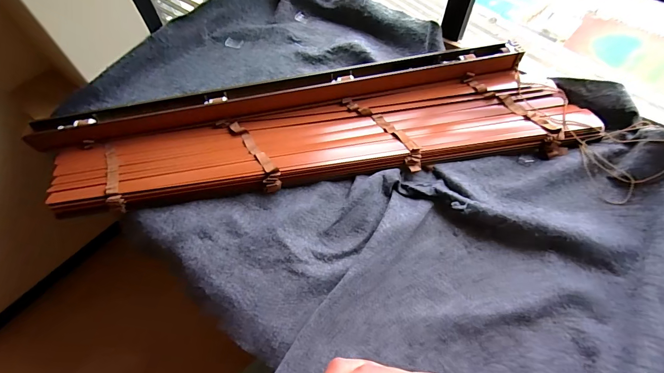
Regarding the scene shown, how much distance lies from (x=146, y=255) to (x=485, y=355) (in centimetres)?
168.5

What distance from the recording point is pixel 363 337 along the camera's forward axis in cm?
61.1

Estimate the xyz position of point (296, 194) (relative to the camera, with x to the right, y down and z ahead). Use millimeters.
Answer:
(-87, 21, 795)

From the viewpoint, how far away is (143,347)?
5.817 ft

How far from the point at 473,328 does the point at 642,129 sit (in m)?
0.634

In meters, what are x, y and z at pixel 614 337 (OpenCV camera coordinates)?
(0.513, 0.274, 0.587)

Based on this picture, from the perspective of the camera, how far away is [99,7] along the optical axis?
90.9cm

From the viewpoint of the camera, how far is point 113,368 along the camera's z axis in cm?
171.6

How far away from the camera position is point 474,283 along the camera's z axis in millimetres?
661

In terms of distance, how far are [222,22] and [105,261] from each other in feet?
4.292

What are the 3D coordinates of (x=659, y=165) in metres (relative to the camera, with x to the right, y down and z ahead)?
(0.727, -0.046, 0.715)

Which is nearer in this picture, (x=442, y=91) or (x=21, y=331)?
(x=442, y=91)

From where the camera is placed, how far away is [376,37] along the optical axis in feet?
3.660

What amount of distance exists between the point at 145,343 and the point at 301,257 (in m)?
1.608

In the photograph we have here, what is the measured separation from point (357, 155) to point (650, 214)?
649mm

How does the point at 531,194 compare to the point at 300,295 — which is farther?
the point at 531,194

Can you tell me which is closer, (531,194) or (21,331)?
(531,194)

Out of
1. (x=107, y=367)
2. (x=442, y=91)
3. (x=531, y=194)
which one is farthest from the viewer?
(x=107, y=367)

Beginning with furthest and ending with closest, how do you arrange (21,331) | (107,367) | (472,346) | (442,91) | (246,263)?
1. (107,367)
2. (21,331)
3. (442,91)
4. (246,263)
5. (472,346)

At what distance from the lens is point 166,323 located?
70.89 inches

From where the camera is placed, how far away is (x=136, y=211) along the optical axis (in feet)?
2.541

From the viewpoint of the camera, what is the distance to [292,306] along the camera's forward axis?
0.651 meters

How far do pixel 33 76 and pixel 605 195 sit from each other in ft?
5.599
